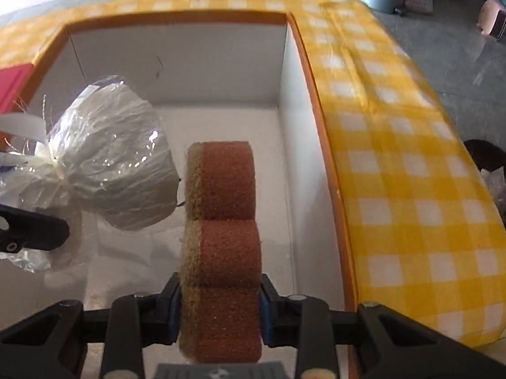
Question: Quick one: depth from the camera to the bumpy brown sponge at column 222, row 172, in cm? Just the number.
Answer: 13.5

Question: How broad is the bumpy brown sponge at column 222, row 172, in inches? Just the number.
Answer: 1.1

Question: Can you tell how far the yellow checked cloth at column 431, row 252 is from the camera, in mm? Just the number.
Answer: 260

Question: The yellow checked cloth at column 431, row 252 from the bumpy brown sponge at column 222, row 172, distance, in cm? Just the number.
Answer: 23.5

